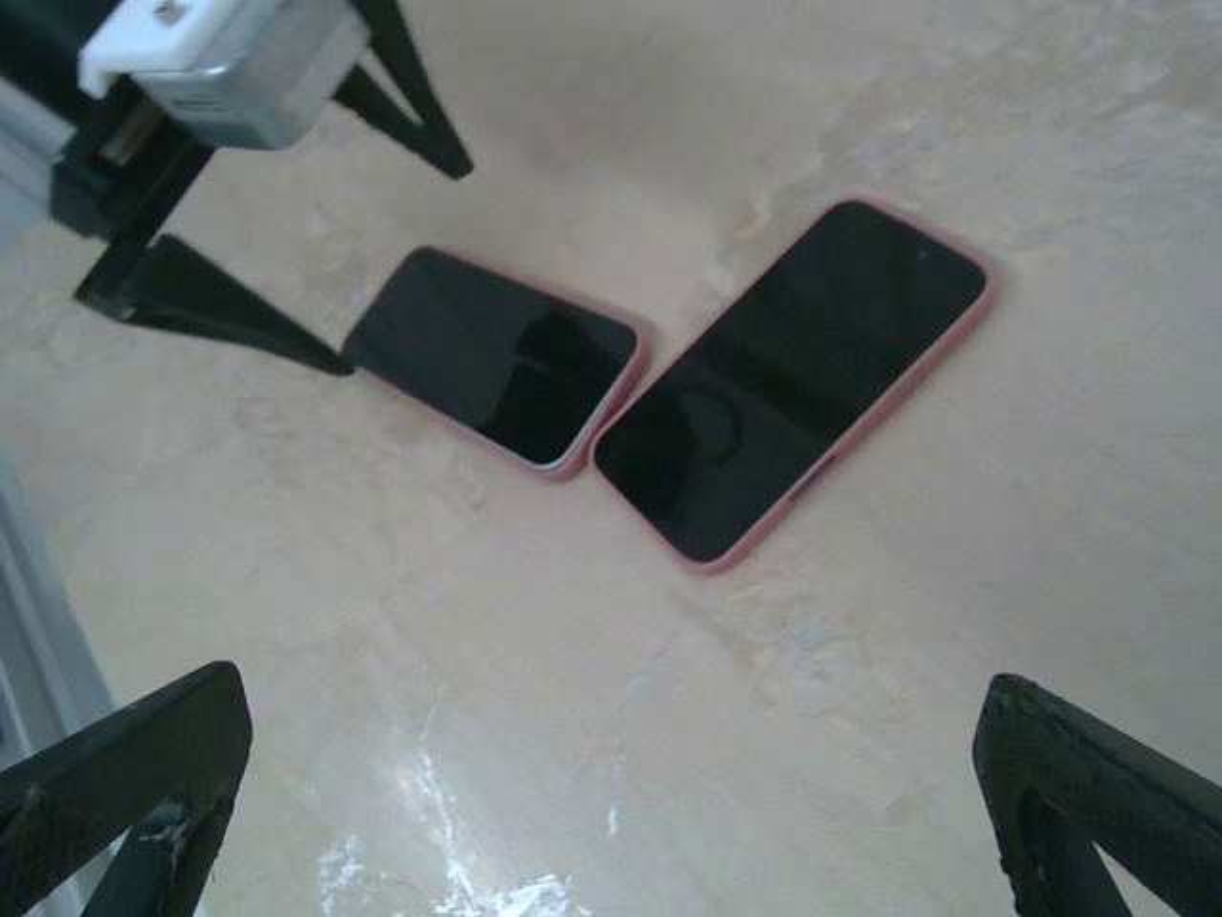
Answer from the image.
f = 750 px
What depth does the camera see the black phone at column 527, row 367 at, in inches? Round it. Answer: 12 inches
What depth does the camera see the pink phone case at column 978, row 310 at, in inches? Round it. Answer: 10 inches
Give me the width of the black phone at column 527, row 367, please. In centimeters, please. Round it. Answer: 7 centimeters
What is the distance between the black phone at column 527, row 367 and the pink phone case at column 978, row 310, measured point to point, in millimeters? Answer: 172 millimeters
